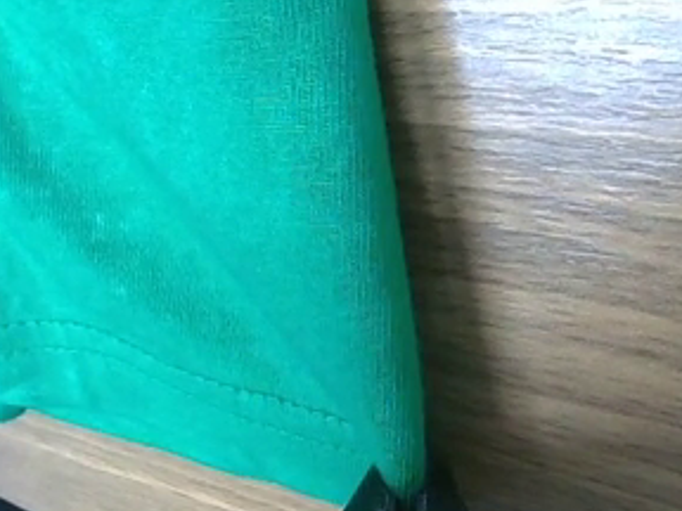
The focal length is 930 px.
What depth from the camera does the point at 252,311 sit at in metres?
0.144

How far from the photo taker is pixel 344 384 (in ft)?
0.442

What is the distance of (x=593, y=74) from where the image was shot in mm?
99

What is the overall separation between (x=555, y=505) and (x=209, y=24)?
8.1 cm

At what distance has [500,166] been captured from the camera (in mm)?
112

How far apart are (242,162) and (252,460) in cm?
6.4

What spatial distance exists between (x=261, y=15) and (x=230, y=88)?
0.012 metres

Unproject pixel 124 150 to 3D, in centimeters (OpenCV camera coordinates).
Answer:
(-3.2, -1.5, 14.7)

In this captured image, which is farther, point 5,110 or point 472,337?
point 5,110

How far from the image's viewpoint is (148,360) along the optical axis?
17.4 centimetres

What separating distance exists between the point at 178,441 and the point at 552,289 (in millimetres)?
96

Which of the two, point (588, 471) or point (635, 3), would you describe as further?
point (588, 471)

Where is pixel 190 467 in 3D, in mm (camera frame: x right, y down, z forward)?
(-31, 45, 196)

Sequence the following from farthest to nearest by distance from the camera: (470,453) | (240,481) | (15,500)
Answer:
(15,500)
(240,481)
(470,453)

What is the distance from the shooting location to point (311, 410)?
0.488ft

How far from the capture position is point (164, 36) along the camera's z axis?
0.418ft

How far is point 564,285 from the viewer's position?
11.4cm

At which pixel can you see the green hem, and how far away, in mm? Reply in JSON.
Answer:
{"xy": [188, 391], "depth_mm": 171}
